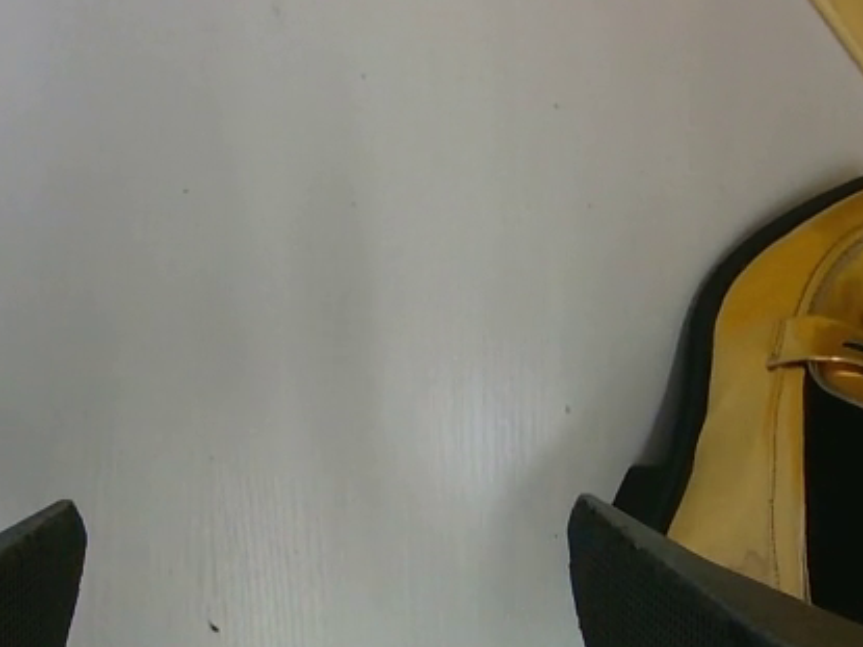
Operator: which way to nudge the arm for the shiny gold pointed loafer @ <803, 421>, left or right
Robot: right
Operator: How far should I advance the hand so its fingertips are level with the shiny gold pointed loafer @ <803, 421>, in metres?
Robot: 0.127
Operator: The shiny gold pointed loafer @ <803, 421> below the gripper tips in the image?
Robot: no
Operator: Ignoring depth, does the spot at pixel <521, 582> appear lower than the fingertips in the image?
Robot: yes
